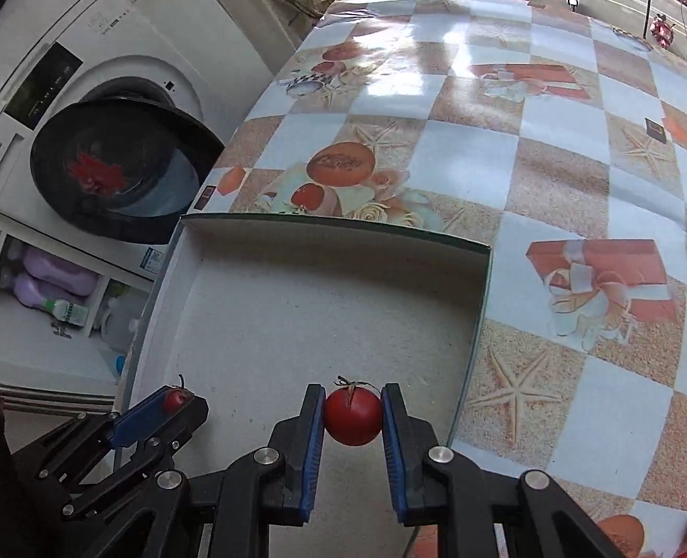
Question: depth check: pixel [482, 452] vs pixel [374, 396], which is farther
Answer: Pixel [482, 452]

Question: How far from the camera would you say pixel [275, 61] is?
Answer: 87.7 cm

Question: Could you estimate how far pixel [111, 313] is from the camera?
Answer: 77.0 cm

